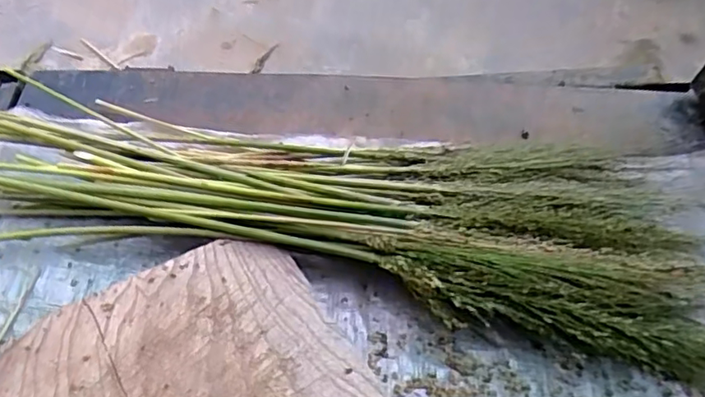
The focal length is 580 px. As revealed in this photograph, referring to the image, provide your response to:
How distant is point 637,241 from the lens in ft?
2.09

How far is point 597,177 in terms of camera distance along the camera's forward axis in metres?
0.76

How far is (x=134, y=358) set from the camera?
0.50 metres

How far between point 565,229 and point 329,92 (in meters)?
0.34

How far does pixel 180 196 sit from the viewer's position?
23.47 inches

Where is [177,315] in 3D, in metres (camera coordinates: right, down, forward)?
(-0.167, 0.111, 0.532)

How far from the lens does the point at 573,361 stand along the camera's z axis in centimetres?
63.2

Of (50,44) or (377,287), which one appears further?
(50,44)

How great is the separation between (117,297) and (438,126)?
46.6 cm

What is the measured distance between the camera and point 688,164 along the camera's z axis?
2.614 feet

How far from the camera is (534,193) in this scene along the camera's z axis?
0.66 meters

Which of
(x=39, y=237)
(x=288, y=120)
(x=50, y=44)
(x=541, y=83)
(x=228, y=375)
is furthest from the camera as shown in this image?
(x=50, y=44)

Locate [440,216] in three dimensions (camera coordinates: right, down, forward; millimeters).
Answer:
(85, 19, 623)

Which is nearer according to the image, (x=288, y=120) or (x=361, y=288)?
(x=361, y=288)

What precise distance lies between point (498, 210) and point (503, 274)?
79 millimetres

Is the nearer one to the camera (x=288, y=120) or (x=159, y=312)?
(x=159, y=312)

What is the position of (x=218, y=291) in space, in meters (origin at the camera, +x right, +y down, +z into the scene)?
(-0.132, 0.091, 0.553)

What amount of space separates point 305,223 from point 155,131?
0.829 ft

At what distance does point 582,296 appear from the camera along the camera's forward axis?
23.11 inches

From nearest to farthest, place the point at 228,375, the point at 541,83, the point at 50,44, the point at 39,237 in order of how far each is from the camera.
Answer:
1. the point at 228,375
2. the point at 39,237
3. the point at 541,83
4. the point at 50,44

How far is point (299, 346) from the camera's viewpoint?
532mm

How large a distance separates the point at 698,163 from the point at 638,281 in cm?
27.4

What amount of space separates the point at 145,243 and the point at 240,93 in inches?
10.36
